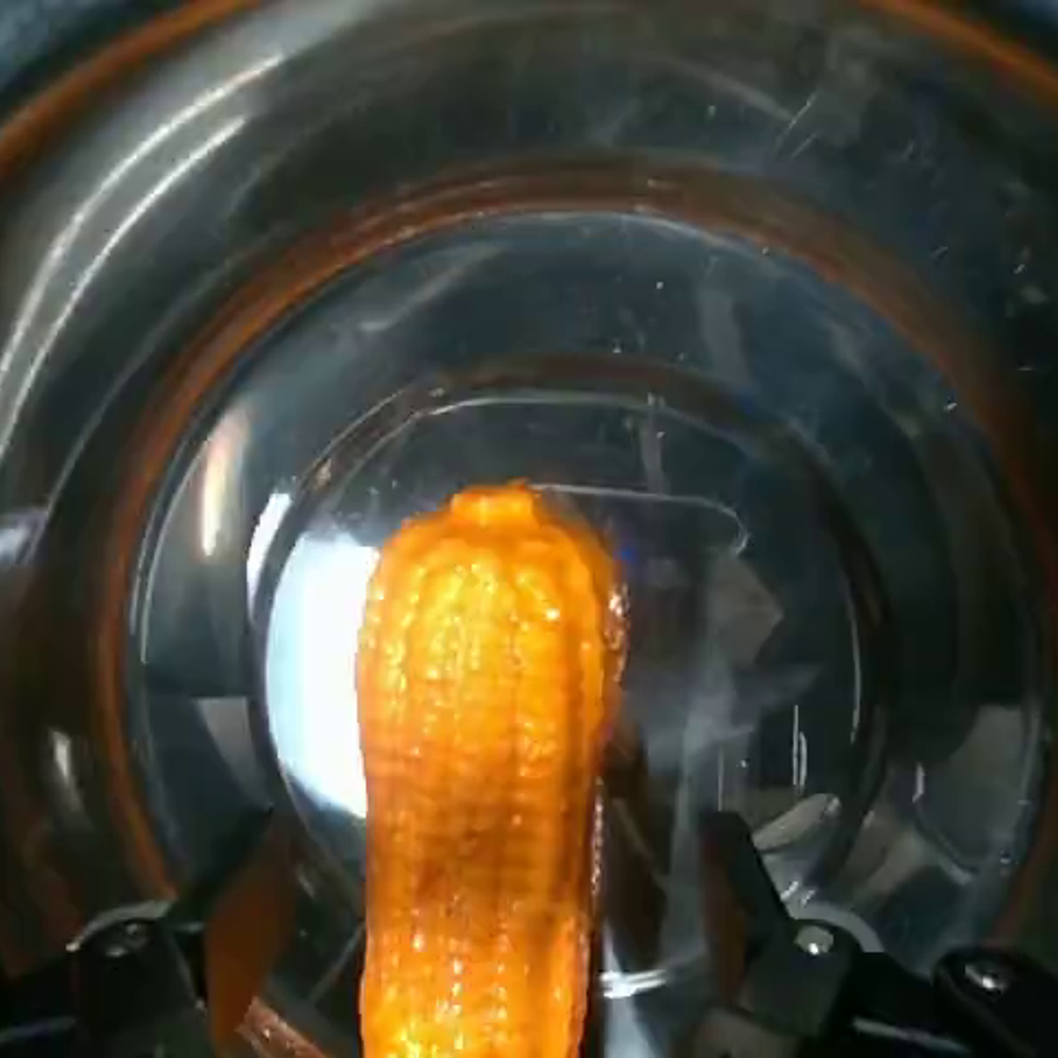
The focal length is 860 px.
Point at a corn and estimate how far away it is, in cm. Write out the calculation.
Location: (490, 649)
Endpoints: (366, 771), (598, 771)
Size in the image = 598 − 366 = 232 px
Physical size ≈ 3.8 cm
Distance = focal length × physical size ÷ size in the image = 860 × 3.8 ÷ 232 = 14.1 cm
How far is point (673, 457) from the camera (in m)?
0.180
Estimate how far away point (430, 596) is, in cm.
13.7
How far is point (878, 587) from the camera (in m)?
0.178
